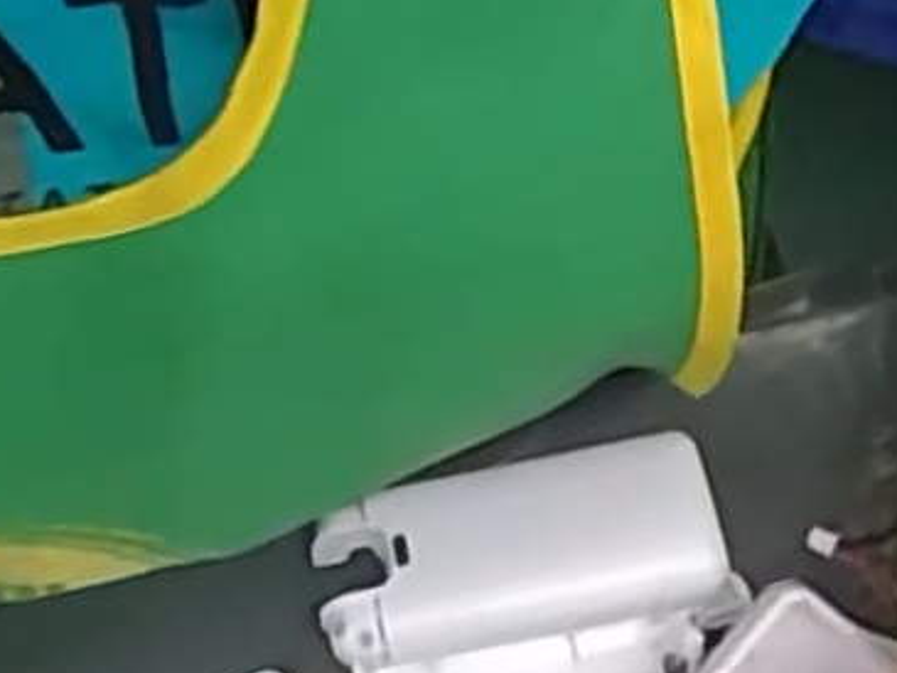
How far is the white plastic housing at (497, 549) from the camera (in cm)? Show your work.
Endpoints: (319, 615), (726, 543)
True span ≈ 9.8 cm
Span in pixels = √((726 - 319)² + (615 - 543)²) = 413 px
Focal length ≈ 1700 px
Distance = focal length · true span / span in pixels = 1700 · 9.8 / 413 = 40.3 cm
